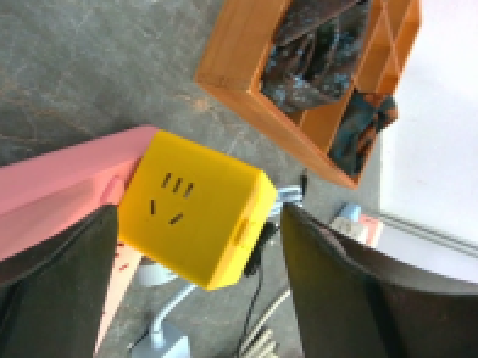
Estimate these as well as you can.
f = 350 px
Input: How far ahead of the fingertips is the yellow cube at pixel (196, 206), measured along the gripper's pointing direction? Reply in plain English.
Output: Around 0.6 cm forward.
